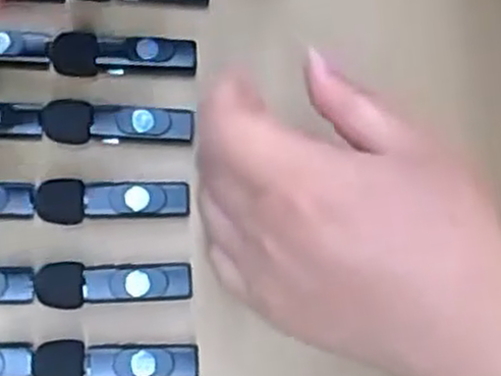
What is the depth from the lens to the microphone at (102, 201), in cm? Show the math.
Edges: (32, 201), (190, 201)
True span parallel to the image plane ≈ 6.8 cm
Span in the image = 190 - 32 = 158 px
Focal length ≈ 780 px
Distance = focal length · true span / span in the image = 780 · 6.8 / 158 = 33.6 cm
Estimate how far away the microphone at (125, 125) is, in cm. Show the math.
Edges: (40, 122), (193, 122)
True span parallel to the image plane ≈ 6.8 cm
Span in the image = 193 - 40 = 153 px
Distance = focal length · true span / span in the image = 780 · 6.8 / 153 = 34.7 cm
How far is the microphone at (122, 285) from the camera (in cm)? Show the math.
Edges: (34, 285), (192, 285)
True span parallel to the image plane ≈ 6.6 cm
Span in the image = 192 - 34 = 158 px
Distance = focal length · true span / span in the image = 780 · 6.6 / 158 = 32.6 cm
